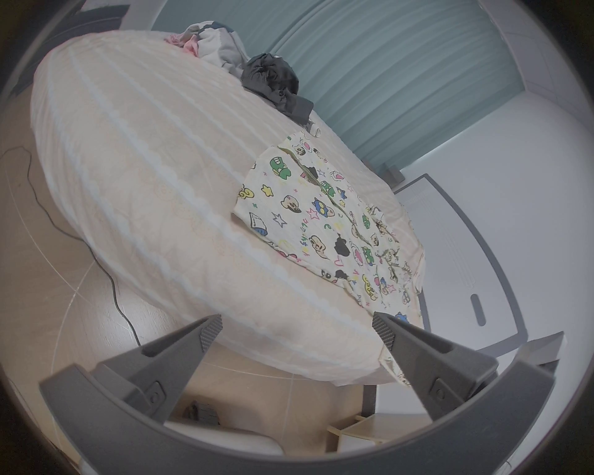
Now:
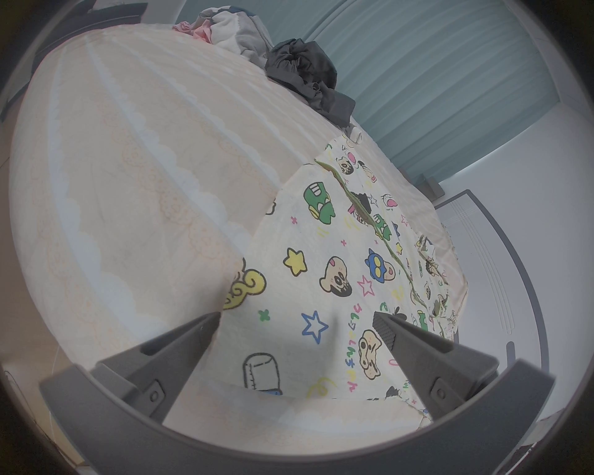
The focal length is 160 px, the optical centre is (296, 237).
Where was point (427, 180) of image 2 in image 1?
[389, 169]
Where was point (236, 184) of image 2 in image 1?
[235, 155]
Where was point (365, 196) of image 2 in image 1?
[313, 168]
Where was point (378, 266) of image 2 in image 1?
[321, 208]
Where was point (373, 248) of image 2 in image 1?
[318, 198]
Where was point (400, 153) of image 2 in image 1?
[363, 145]
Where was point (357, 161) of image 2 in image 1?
[312, 148]
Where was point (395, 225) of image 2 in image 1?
[342, 190]
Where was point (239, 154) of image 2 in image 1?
[234, 141]
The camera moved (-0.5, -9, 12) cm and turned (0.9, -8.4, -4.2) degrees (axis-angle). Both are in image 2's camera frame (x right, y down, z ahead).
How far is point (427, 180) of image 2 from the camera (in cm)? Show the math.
Same point in image 1: (389, 169)
Lens distortion: too large to triangulate
Depth ≈ 122.6 cm
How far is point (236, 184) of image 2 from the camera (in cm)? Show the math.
Same point in image 1: (235, 155)
Lens distortion: too large to triangulate
Depth ≈ 12.4 cm
